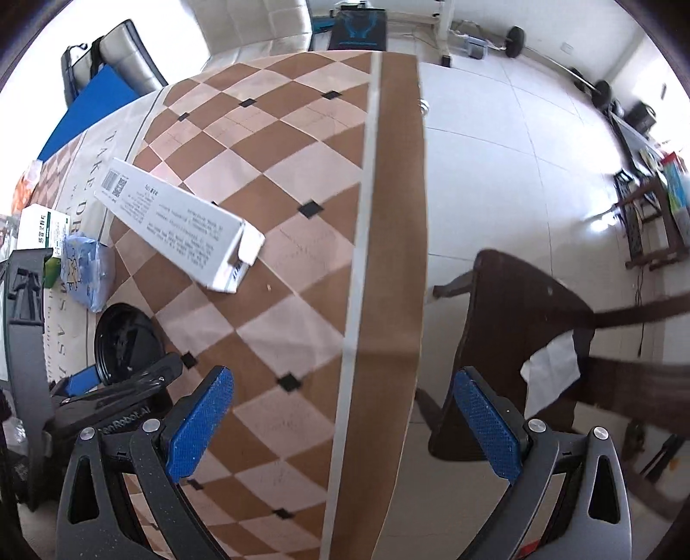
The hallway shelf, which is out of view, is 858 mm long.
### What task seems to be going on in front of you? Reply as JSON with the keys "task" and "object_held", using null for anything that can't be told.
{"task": null, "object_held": null}

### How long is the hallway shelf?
858 mm

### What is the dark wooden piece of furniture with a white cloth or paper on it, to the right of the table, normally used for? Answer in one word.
Sitting

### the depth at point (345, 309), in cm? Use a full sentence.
By my estimate, point (345, 309) is 18.4 centimeters from the camera.

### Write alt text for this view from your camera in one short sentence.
An open gripper with blue pads hovers near a diamond-patterned tabletop holding a long white box and other small items.

